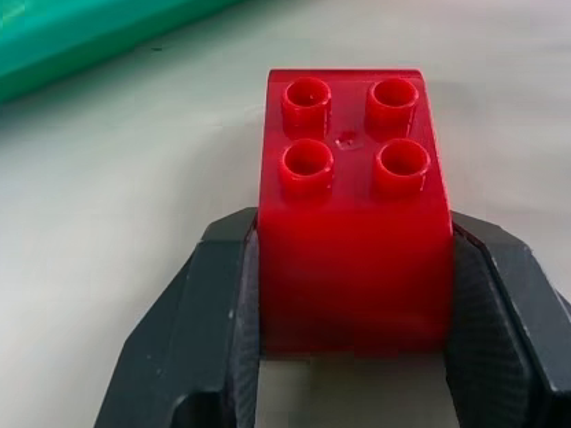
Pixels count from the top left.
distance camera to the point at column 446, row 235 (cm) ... 8.6
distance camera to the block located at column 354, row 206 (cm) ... 8.8
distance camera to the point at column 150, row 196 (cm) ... 11.8
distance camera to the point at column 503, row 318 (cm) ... 6.9
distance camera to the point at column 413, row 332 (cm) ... 8.9
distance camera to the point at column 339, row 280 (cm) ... 8.8
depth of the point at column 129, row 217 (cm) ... 11.6
